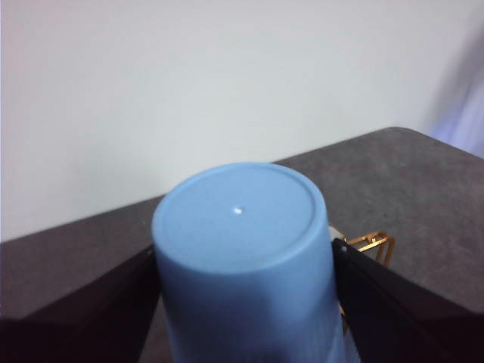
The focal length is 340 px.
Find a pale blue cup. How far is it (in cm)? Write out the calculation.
Position in the image: (240, 232)
Edges: (161, 279), (331, 257)
Apparent size = sqrt((331 - 161)**2 + (279 - 257)**2) = 171 px
Physical size ~ 5.2 cm
Depth = focal length * physical size / apparent size = 340 * 5.2 / 171 = 10.3 cm
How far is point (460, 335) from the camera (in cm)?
6.5
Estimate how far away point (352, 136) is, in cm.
94.5
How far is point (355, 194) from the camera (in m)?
0.720
